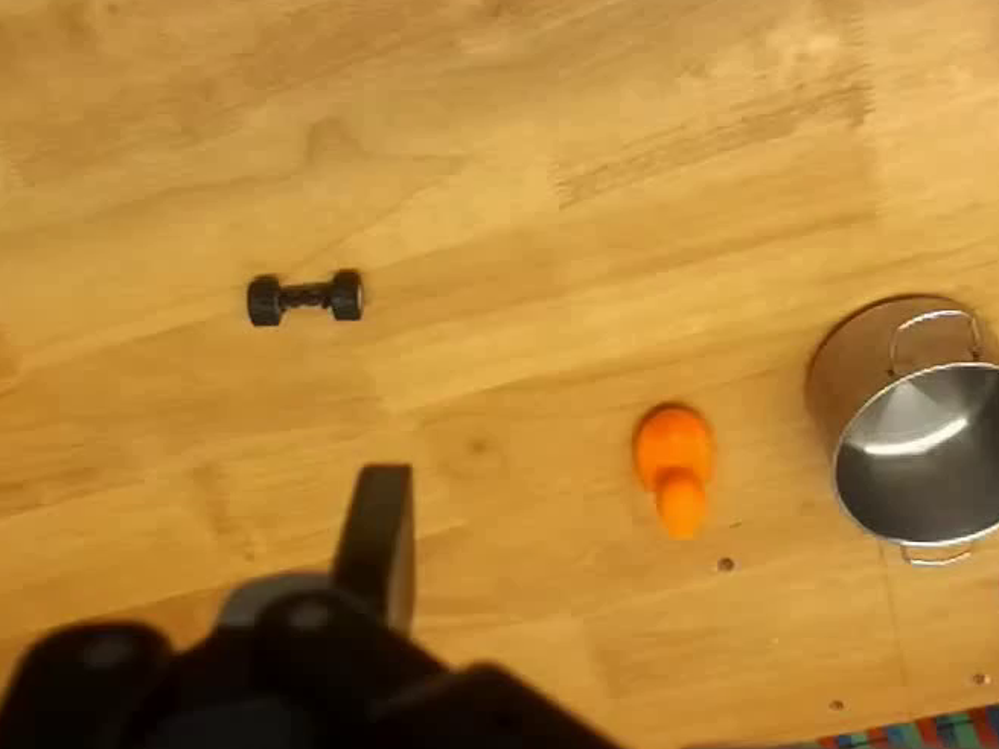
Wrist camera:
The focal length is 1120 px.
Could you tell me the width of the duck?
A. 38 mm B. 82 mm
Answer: A
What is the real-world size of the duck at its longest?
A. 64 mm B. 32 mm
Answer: A
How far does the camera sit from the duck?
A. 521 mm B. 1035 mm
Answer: A
